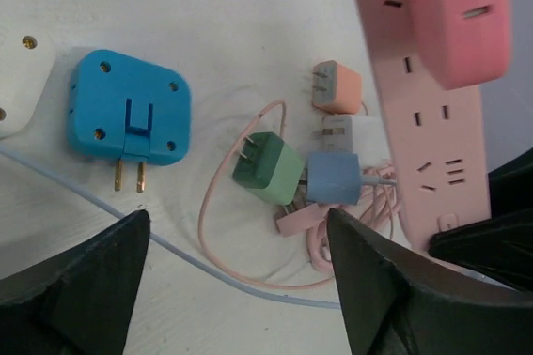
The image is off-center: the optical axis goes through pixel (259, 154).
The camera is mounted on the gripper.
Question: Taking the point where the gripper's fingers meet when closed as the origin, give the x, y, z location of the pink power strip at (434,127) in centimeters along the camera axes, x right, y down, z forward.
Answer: (9.3, -3.8, 2.8)

